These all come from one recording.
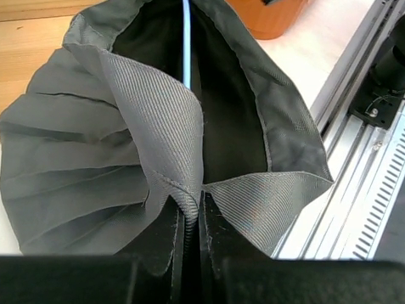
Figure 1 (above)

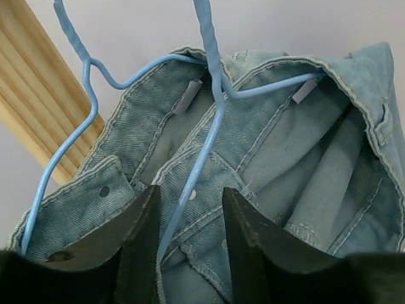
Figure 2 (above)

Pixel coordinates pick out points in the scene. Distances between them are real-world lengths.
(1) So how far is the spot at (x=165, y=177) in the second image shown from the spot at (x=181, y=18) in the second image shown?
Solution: Just about 17.7cm.
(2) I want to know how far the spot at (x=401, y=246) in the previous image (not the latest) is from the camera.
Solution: It's 45.3cm away.
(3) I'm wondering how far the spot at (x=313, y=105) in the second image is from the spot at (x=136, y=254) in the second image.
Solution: approx 16.9cm
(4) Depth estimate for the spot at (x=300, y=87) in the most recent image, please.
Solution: About 21.4cm.
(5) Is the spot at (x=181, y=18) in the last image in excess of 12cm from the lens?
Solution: Yes.
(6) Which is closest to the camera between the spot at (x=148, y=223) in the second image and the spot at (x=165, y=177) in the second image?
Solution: It's the spot at (x=148, y=223) in the second image.
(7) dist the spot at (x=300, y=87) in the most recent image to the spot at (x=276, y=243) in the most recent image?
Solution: approx 15.0cm
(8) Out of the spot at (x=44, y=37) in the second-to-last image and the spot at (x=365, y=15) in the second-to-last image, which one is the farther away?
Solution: That's the spot at (x=365, y=15) in the second-to-last image.
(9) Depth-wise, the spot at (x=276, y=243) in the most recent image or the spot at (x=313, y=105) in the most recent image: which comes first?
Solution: The spot at (x=276, y=243) in the most recent image is closer to the camera.
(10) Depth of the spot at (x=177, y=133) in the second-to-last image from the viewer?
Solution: I'd estimate 12.2cm.
